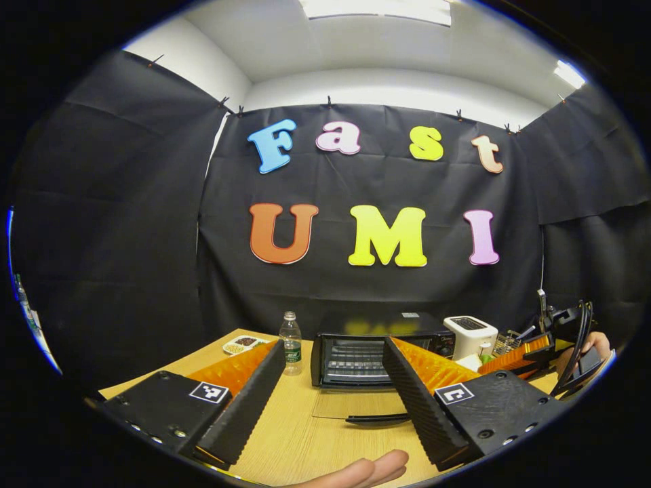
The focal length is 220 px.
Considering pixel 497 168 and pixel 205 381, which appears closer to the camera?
pixel 205 381

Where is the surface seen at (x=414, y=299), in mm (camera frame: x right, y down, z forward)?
(368, 264, 818)

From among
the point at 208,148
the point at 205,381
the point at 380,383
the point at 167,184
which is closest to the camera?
the point at 205,381

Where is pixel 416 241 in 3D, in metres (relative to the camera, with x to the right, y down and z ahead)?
(0.392, -0.013, 0.876)

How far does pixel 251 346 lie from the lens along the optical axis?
605mm

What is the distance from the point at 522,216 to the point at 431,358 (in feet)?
3.754

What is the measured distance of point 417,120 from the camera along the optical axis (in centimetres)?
92.8

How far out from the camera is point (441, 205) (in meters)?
0.878

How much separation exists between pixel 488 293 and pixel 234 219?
1.231 meters

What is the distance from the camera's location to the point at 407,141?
92.5 centimetres

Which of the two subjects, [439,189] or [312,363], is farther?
[439,189]

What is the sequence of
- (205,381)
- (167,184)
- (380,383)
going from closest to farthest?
(205,381), (380,383), (167,184)

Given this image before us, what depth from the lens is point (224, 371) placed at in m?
0.089

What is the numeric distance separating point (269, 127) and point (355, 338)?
1161 mm

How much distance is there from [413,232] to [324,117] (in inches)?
32.70

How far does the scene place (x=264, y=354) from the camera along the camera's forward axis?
4.56 inches

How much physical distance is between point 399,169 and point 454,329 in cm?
80.4

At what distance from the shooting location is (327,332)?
43.1cm

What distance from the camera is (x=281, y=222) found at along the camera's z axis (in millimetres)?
927

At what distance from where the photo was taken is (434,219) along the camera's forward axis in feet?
2.885

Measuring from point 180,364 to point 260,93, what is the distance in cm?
175.2

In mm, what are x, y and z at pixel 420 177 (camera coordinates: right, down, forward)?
(441, -361, 908)

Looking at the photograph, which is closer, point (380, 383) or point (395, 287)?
point (380, 383)
